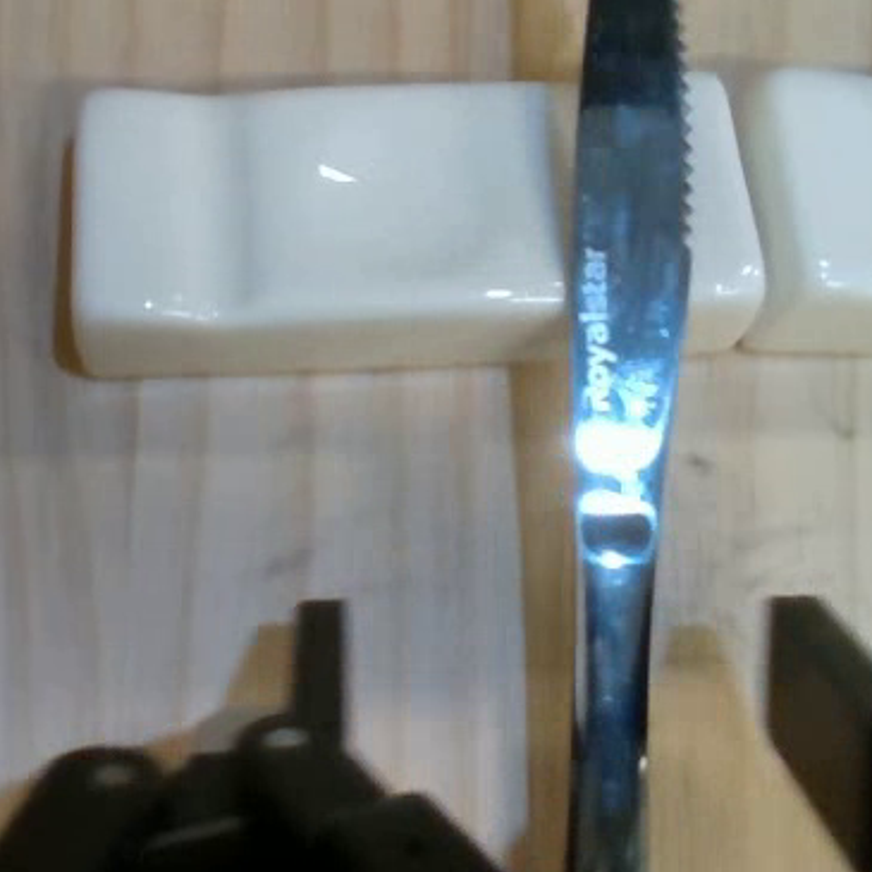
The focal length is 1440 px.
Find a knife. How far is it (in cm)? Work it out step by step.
Location: (634, 118)
Edge pixels: (571, 367), (676, 368)
Apparent size = √((676 - 571)² + (368 - 367)²) = 105 px
Actual size ≈ 1.6 cm
Distance = focal length × actual size / apparent size = 1440 × 1.6 / 105 = 21.9 cm
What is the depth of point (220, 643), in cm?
22.0
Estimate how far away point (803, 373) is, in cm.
23.6
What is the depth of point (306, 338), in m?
0.22
